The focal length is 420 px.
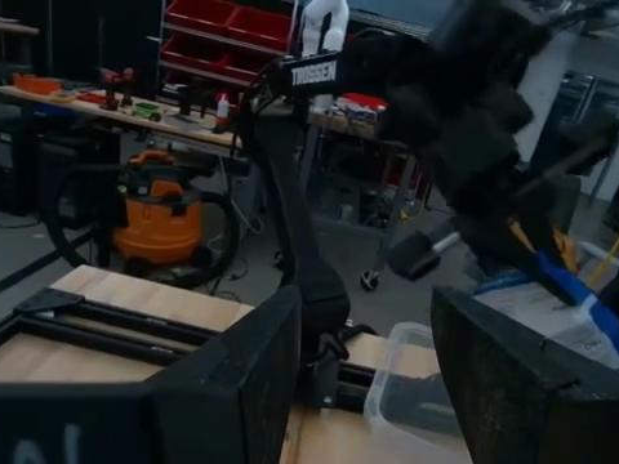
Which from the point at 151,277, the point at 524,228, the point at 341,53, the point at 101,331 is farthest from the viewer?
the point at 151,277

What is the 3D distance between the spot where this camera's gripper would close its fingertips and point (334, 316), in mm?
409

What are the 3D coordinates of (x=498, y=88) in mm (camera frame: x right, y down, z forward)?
(139, -105, 298)

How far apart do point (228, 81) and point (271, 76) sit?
3.41 metres

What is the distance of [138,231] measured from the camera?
2209 millimetres

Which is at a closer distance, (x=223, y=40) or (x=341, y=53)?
(x=341, y=53)

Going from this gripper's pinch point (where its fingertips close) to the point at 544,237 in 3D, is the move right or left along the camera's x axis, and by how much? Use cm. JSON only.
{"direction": "right", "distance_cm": 14.4}

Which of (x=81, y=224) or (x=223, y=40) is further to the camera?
(x=223, y=40)

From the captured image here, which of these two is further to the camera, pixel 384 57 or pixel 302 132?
pixel 302 132

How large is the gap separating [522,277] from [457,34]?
0.18 meters

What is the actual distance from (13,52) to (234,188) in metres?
2.11

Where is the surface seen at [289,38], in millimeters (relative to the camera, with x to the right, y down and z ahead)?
(-168, -1673, 3621)

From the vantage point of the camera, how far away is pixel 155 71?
3.74 meters

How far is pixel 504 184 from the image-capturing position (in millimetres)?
285

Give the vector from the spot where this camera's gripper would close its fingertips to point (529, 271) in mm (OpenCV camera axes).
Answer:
(132, 7, 165)

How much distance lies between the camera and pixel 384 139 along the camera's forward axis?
1.209 feet

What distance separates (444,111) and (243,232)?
2696 mm

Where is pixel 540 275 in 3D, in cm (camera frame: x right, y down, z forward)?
(15.6, 2.9, 27.0)

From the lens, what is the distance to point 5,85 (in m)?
2.60

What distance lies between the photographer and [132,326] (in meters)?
0.60

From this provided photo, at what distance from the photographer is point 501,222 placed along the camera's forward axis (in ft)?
0.94

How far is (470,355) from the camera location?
82 millimetres

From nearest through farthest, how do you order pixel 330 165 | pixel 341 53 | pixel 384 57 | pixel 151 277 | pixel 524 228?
pixel 524 228 → pixel 384 57 → pixel 341 53 → pixel 151 277 → pixel 330 165

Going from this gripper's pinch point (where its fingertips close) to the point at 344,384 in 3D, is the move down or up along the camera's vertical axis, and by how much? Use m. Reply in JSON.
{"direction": "down", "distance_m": 0.189}

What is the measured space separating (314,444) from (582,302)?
35.0 cm

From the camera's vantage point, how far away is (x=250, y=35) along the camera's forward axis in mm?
3635

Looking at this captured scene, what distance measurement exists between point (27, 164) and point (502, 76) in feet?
9.45
